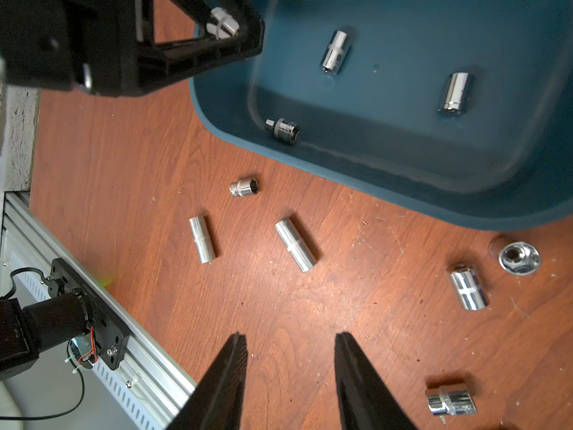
I'd like to know which is nearer the camera: point (278, 307) or the bench located at (127, 168). point (278, 307)
If you measured from the camera, would point (299, 42) or point (66, 303) be closer? point (299, 42)
Depth to point (378, 149), please. (Unit: centimeters) 18.3 centimeters
